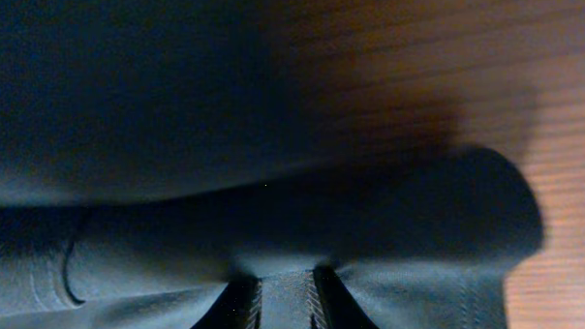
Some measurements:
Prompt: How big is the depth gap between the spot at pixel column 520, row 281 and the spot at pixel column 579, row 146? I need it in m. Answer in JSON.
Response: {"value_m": 0.04}

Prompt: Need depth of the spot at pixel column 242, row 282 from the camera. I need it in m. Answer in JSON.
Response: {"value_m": 0.07}

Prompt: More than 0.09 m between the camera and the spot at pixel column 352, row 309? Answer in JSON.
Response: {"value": false}

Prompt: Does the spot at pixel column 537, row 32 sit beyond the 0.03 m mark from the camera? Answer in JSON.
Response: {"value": true}

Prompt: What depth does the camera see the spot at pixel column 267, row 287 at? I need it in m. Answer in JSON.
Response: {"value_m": 0.10}

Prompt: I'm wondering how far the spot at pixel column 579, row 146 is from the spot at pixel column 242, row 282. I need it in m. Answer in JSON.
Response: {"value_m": 0.08}

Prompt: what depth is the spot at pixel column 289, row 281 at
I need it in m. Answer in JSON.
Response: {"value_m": 0.10}

